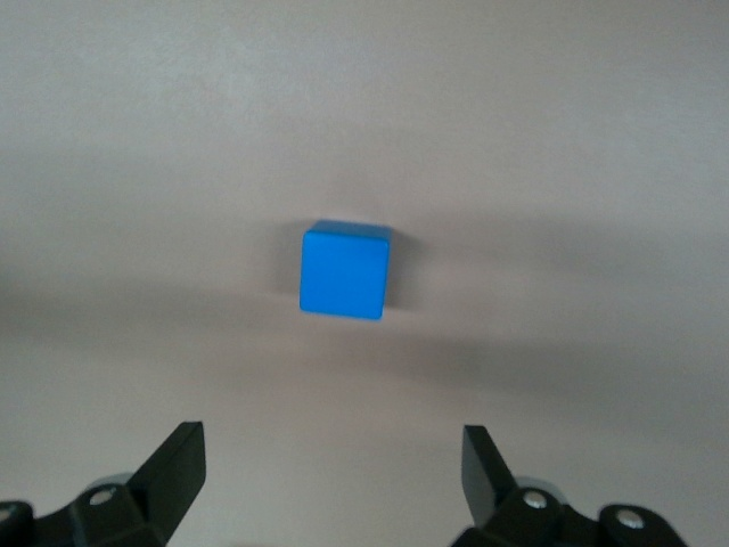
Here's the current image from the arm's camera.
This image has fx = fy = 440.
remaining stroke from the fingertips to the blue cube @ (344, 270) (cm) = 9.8
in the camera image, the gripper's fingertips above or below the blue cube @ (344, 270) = below
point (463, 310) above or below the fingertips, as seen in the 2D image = above
